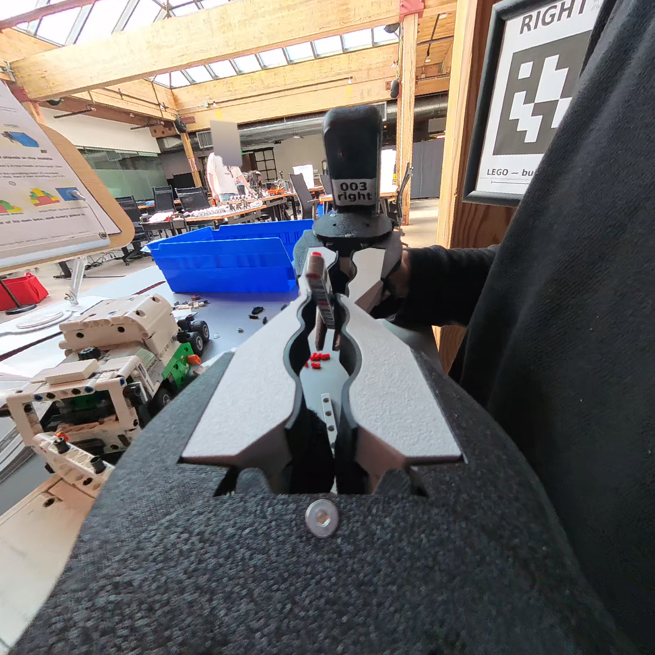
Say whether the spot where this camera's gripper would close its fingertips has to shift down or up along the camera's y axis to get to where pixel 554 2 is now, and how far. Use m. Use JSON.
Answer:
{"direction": "up", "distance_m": 0.471}

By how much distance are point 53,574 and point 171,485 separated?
17.2 centimetres

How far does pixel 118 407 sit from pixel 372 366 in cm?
19.5

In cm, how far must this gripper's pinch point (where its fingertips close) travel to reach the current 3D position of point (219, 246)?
41.1

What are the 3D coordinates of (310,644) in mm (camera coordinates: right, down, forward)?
(-2, 43, 37)

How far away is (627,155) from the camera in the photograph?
141 millimetres

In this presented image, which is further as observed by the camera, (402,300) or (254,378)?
(402,300)

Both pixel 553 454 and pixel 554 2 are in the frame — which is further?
pixel 554 2

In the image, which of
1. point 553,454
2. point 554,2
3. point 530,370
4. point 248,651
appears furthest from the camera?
point 554,2

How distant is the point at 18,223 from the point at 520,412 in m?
0.65

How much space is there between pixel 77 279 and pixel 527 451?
0.70m

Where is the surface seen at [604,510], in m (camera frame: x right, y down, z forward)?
(0.126, 0.083, 0.125)

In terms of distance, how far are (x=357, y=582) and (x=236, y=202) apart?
4.18 m

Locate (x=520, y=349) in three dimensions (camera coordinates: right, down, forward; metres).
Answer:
(0.140, 0.016, 0.199)

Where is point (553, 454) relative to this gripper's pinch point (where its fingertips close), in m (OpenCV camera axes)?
(0.131, 0.088, 0.007)

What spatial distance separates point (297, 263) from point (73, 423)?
0.665 ft

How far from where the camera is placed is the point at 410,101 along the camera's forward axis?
4.10m

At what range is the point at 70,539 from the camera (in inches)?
6.31

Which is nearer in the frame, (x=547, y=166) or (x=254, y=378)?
(x=254, y=378)

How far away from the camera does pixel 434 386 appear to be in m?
0.08

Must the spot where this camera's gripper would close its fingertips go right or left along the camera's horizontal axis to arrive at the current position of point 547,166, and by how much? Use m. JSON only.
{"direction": "right", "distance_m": 0.157}

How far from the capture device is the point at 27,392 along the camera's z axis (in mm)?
186

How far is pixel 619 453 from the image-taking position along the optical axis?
123 millimetres

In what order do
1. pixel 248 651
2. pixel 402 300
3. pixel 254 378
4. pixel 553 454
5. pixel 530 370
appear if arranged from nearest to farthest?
1. pixel 248 651
2. pixel 254 378
3. pixel 553 454
4. pixel 530 370
5. pixel 402 300

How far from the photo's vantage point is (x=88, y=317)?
228 millimetres

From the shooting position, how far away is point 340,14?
12.818 feet

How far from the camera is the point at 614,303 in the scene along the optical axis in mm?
139
